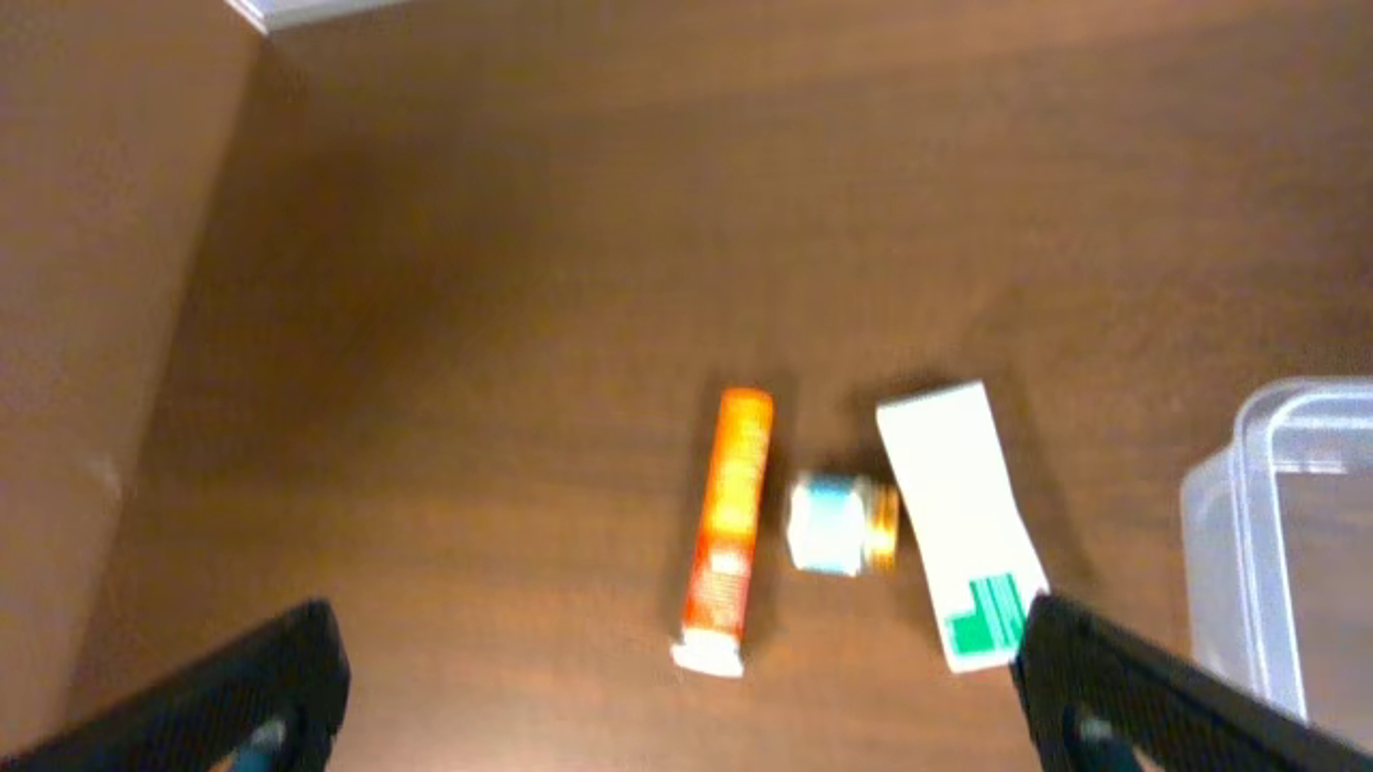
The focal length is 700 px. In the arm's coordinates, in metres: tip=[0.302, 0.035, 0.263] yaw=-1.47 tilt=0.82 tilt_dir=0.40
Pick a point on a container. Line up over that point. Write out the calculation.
Container: pixel (1314, 500)
Spot straight below the gripper: (849, 622)
Offset right in the picture ≈ 0.203 m
Offset up in the picture ≈ 0.053 m
Picture right, in the arm's axes = (cos(yaw), sin(yaw)) = (cos(-1.47), sin(-1.47)) = (0.101, -0.995)
Picture up, in the arm's axes = (-sin(yaw), cos(yaw)) = (0.995, 0.101)
Move = offset right × picture right + offset up × picture up = 0.203 × (0.101, -0.995) + 0.053 × (0.995, 0.101) = (0.073, -0.197) m
New position = tip + move = (0.302, 0.035) + (0.073, -0.197) = (0.375, -0.162) m
Length of the move = √(0.073² + (-0.197)²) = 0.210 m
Lined up before the move (within 0.02 m)? 0.210 ≥ 0.02, so no
